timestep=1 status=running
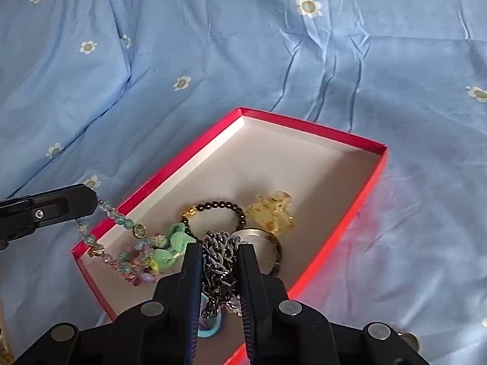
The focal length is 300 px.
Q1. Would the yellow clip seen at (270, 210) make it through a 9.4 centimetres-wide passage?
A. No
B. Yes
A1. B.

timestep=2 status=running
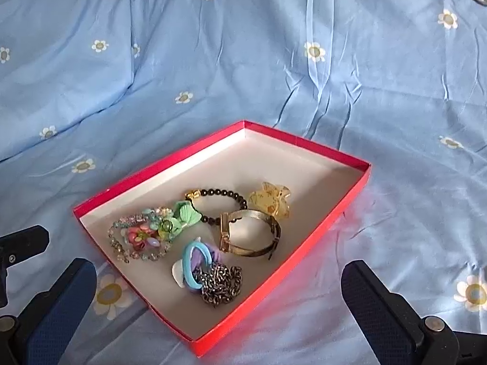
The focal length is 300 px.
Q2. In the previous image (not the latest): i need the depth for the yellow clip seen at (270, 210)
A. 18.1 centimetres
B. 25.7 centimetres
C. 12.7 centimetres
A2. B.

